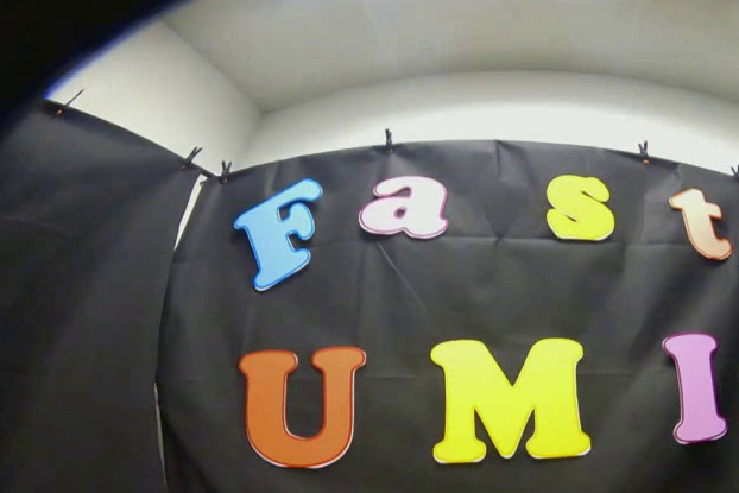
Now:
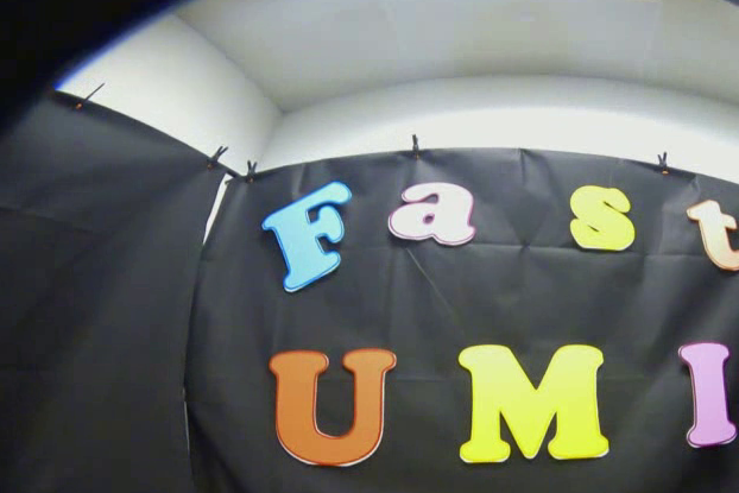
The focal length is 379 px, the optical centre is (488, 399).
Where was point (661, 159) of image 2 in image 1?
[641, 149]
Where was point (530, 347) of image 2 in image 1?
[506, 342]
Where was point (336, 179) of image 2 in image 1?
[308, 176]
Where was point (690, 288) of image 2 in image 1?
[674, 278]
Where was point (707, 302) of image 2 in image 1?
[692, 292]
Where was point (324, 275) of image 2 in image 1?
[295, 272]
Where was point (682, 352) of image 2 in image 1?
[667, 344]
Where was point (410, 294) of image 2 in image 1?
[381, 289]
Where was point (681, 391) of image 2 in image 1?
[667, 385]
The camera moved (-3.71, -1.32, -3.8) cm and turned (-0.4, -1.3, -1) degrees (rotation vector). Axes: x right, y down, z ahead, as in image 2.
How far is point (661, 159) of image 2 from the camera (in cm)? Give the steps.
Same point in image 1: (641, 149)
Lens distortion: too large to triangulate
Depth by eye ~ 87.9 cm
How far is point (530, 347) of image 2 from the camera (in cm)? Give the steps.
Same point in image 1: (506, 342)
Lens distortion: too large to triangulate
Depth by eye ~ 83.6 cm
